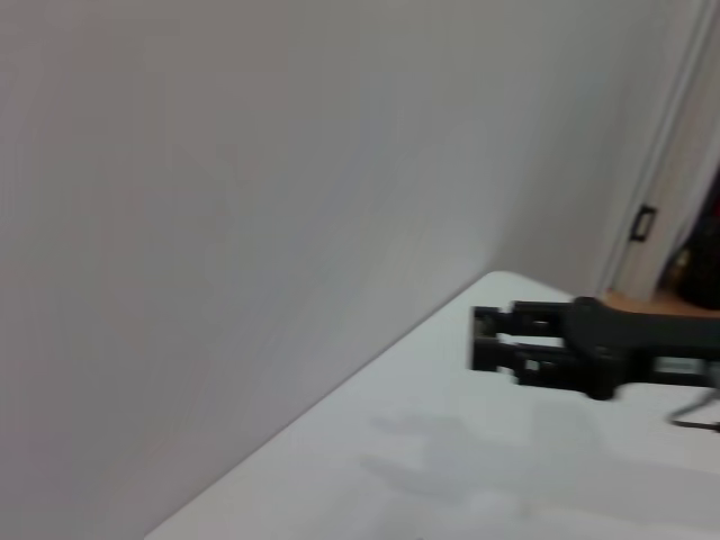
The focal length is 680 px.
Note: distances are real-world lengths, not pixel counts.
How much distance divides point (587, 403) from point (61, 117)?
502 mm

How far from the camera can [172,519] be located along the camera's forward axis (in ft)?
1.499

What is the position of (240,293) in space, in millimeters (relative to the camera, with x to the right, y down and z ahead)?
(-70, 12, 426)

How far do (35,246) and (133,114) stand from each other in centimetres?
7.2

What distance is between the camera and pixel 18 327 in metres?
0.306

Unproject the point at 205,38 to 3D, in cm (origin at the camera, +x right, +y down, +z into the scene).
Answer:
(-7.0, -11.1, 32.6)

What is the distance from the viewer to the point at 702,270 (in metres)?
1.868

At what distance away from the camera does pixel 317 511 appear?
1.575 ft

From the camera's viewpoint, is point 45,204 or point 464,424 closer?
point 45,204

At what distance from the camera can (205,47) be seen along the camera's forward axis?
0.328 m

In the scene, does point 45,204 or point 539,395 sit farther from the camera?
point 539,395

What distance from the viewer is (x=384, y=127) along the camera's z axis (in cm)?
48.4

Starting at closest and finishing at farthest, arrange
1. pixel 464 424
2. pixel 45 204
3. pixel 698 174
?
pixel 45 204 < pixel 464 424 < pixel 698 174

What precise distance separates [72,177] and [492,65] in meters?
0.392

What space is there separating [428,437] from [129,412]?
0.261 metres

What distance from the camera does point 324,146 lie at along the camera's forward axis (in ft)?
1.431

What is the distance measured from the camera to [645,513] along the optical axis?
51.3 centimetres

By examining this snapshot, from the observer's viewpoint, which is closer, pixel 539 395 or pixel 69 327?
pixel 69 327

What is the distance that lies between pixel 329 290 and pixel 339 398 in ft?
0.381

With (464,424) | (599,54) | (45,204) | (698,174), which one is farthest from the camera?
(698,174)

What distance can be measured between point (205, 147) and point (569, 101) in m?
0.535

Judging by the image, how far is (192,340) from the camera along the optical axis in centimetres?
40.6

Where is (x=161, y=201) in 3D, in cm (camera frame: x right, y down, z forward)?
(-9.6, -3.6, 34.4)
